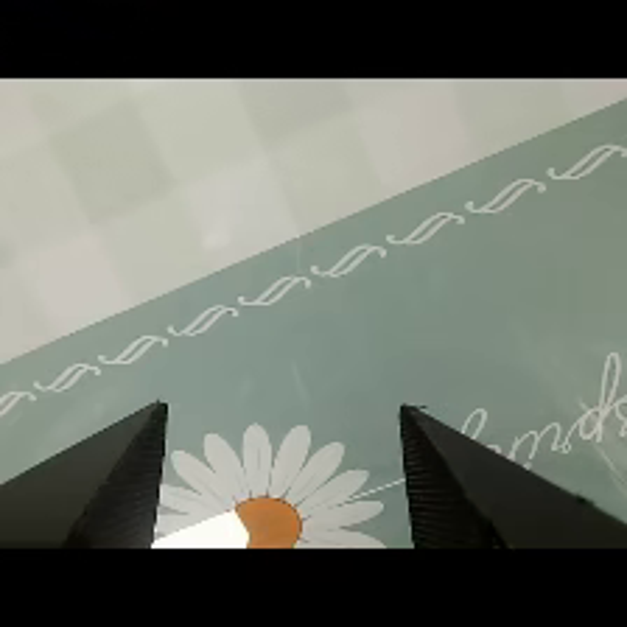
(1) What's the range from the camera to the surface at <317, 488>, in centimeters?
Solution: 33.4 cm
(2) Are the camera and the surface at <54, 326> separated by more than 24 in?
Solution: no
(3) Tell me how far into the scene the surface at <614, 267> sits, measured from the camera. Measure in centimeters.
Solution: 29.4 cm
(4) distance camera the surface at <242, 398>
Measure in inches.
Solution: 12.4 in
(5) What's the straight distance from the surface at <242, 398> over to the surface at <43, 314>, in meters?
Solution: 0.097 m
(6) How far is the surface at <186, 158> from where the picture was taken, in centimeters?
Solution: 27.6 cm
